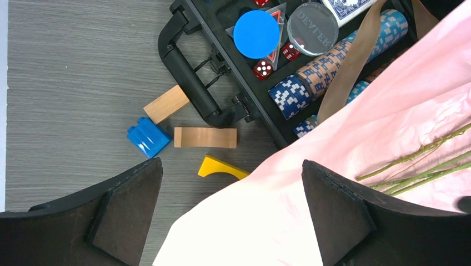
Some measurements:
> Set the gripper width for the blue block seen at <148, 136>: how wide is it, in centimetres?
Approximately 4.0 cm.
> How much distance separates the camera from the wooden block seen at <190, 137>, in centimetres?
Maybe 29.7 cm.
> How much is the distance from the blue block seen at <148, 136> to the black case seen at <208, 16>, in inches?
About 5.9 in apart.
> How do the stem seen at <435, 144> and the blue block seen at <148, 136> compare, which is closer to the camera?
Should be the blue block.
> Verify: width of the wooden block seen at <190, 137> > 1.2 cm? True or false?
True.
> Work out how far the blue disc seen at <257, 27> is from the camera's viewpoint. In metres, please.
It's 0.256 m away.
